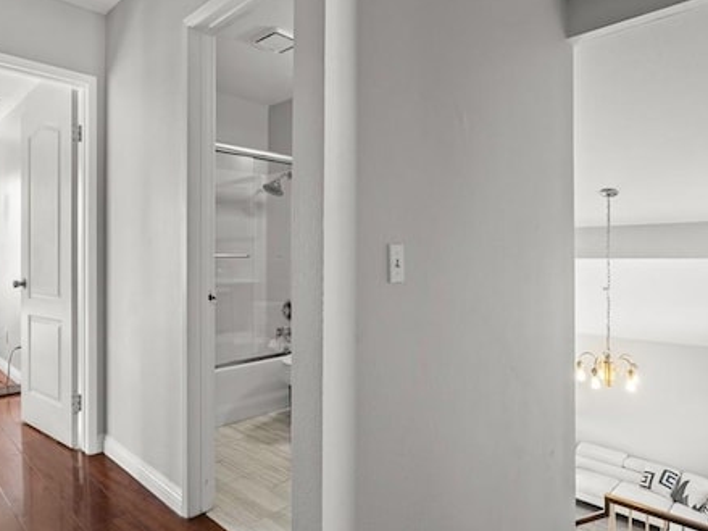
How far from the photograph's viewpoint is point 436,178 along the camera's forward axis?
154 centimetres

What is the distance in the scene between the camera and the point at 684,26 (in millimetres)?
2247

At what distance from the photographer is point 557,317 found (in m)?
2.18

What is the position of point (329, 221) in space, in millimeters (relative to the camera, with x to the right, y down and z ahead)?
(-67, -116, 1361)

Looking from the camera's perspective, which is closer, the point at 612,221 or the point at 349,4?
the point at 349,4

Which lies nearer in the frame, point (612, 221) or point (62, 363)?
point (62, 363)

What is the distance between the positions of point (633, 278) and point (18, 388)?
6.58 meters

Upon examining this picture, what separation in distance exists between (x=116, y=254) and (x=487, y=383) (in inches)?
82.7

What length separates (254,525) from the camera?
218 cm

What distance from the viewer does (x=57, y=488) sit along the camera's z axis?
2396mm

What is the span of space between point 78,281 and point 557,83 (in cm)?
268

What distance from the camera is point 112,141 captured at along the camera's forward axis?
2.83 meters

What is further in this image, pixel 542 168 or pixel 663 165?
pixel 663 165

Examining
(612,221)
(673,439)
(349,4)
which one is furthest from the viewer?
(673,439)

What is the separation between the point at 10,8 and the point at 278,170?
201cm

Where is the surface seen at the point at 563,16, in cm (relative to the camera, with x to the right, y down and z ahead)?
(89, -106, 223)

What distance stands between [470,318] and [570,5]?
149cm

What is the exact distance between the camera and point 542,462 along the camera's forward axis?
2.02 m

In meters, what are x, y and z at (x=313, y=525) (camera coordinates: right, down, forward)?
(-0.12, 0.74, 1.45)

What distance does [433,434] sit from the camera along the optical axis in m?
1.50

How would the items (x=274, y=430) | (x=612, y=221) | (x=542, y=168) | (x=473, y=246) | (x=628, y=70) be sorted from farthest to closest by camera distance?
(x=612, y=221), (x=274, y=430), (x=628, y=70), (x=542, y=168), (x=473, y=246)

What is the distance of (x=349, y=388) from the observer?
4.35ft

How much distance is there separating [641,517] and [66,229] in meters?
5.92
